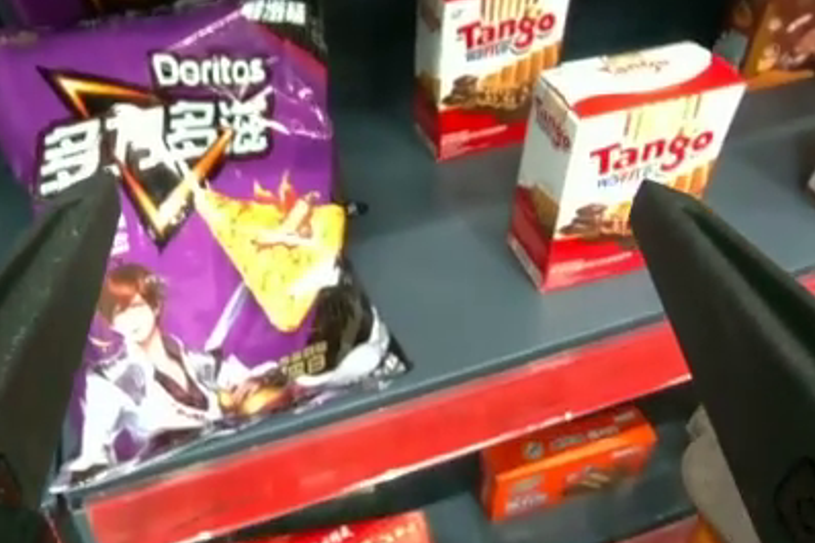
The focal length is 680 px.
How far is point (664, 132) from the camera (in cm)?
36.5
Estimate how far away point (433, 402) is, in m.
0.400
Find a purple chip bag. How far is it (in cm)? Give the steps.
Pixel: (175, 101)
Edge pixels: (138, 16), (233, 430)
Apparent size = √((233 − 138)² + (430 − 16)²) = 425 px
Real size ≈ 22.3 cm
Distance from the camera = focal length × real size ÷ apparent size = 680 × 22.3 ÷ 425 = 35.7 cm
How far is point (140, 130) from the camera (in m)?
0.332
